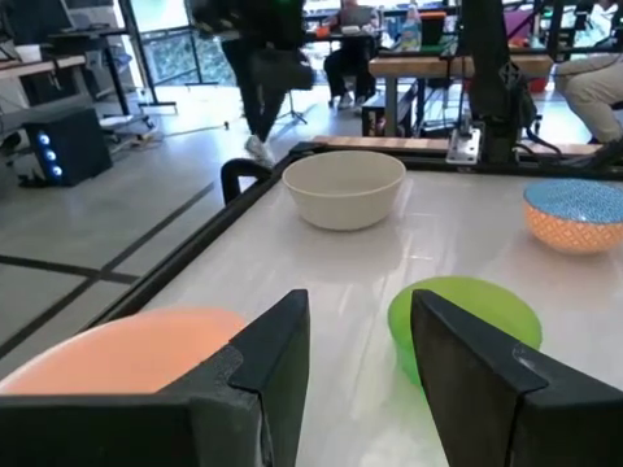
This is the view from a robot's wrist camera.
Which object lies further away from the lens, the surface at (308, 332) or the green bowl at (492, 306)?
the green bowl at (492, 306)
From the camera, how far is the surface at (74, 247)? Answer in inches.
84.9 in
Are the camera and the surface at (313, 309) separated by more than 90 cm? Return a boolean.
false
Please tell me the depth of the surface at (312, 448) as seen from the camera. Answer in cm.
30.2 cm
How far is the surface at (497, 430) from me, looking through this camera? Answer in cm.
6.2 cm
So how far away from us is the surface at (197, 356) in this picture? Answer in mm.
292 mm
